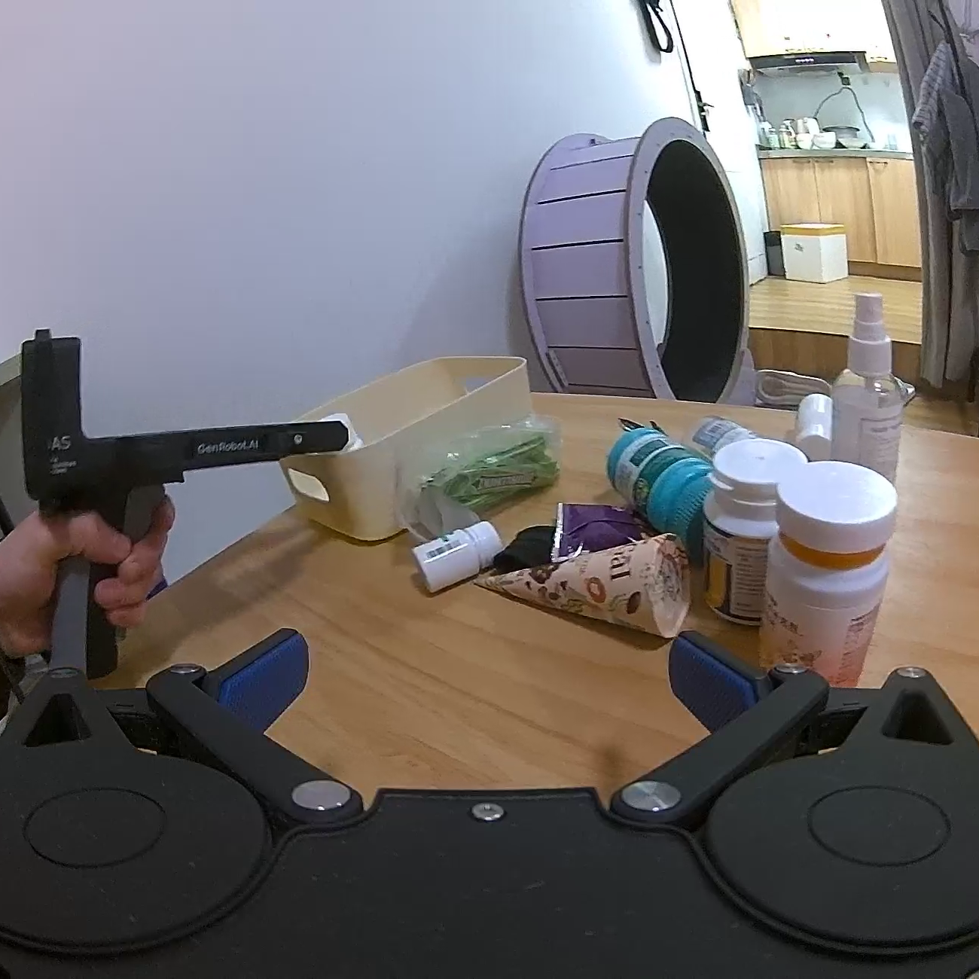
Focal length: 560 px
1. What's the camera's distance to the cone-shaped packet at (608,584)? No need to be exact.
about 24 cm
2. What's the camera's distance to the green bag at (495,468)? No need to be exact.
about 36 cm
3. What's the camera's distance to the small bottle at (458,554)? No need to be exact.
about 31 cm
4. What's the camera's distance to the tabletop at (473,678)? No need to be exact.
about 25 cm
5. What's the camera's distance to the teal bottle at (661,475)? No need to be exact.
about 29 cm
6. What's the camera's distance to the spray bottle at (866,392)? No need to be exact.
about 22 cm
